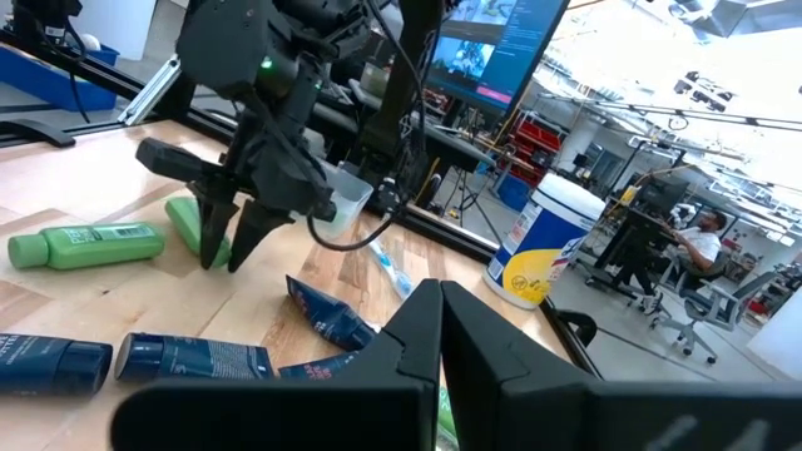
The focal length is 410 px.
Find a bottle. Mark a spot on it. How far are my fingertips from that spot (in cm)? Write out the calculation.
Where the fingertips would meet: at (440, 296), depth: about 10.9 cm
Bottle: at (65, 248), depth: about 29.9 cm
Ahead = object depth - fingertip depth = 29.9 - 10.9 = 19.0 cm
Right of the fingertips: about -26.1 cm
Down from the fingertips: about -0.3 cm
Total distance = sqrt(ahead^2 + right^2 + down^2) = sqrt(19.0^2 + (-26.1)^2 + (-0.3)^2) = 32.3 cm
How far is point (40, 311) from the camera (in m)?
0.27
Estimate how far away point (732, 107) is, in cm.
463.2
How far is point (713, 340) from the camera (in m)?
4.33
